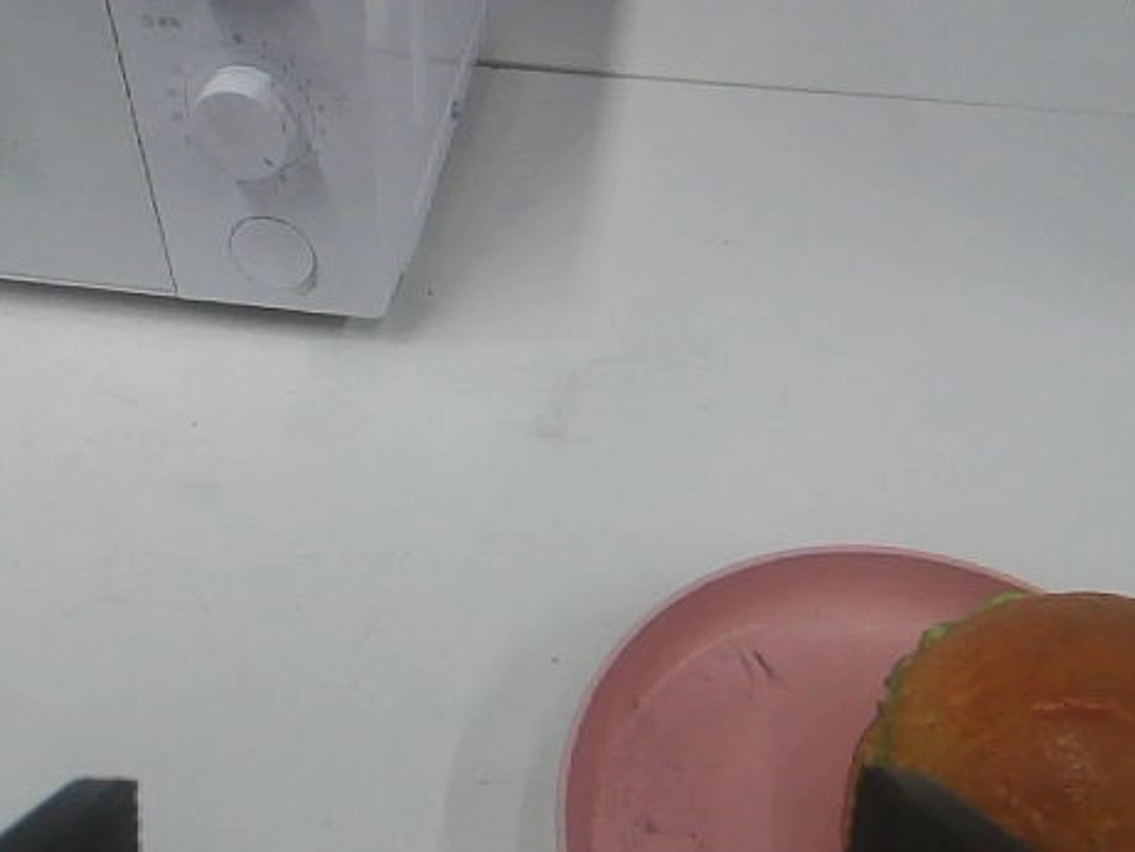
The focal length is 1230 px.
### Tell me the distance from the viewpoint to the burger at (1094, 742).
approximately 28.3 cm

### I'm about to grab the round button at (276, 254). How wide is it?
approximately 3.5 cm

### I want to know how far the pale white worktop at (195, 567) is from the camera.
approximately 45.4 cm

### How much distance lies between the white box-shaped microwave oven at (75, 134) and the white round dial at (244, 119), point to point?
approximately 8.1 cm

### Camera distance of the round pink plate at (693, 835)?
approximately 38.0 cm

### Tell me how far it is between the burger at (1094, 742) and the round button at (276, 254).
approximately 35.5 cm

